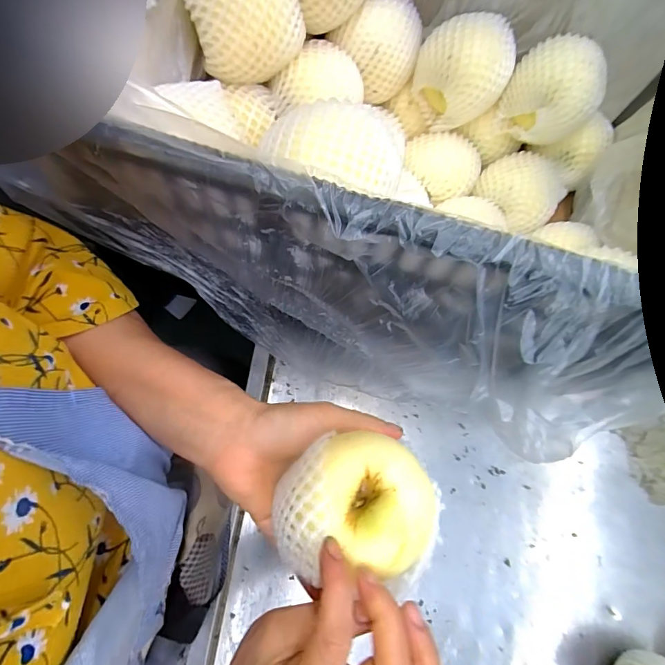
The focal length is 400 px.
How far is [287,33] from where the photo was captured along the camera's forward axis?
1.079 feet

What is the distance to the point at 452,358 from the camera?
0.812ft

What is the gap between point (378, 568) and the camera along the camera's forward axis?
0.214 meters

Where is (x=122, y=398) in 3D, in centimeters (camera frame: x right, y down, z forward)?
(-13.9, 4.4, 26.3)

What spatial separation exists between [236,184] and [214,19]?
0.194m

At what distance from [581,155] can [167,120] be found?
426 millimetres

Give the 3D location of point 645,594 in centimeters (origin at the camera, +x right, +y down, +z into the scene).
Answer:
(32.9, 27.5, 42.0)

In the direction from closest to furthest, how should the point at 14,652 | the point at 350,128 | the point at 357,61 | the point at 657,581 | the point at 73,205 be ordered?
the point at 14,652, the point at 350,128, the point at 73,205, the point at 357,61, the point at 657,581

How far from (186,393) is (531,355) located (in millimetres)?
210

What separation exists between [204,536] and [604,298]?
1.113ft

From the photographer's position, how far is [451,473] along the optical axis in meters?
0.448

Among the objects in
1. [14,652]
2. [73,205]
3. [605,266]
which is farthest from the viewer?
[73,205]

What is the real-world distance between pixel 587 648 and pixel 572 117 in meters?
0.530

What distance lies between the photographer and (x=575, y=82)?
0.359m

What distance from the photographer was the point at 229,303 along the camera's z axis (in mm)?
350

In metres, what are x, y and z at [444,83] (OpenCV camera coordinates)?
(0.107, -0.238, 0.382)

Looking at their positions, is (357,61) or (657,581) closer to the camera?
(357,61)

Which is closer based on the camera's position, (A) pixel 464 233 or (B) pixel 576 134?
(A) pixel 464 233

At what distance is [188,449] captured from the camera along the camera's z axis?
0.253 metres

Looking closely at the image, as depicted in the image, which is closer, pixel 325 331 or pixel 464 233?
pixel 464 233

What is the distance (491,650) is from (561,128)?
1.724ft

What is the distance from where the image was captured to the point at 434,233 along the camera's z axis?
8.32 inches

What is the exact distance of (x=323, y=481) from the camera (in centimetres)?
22.3
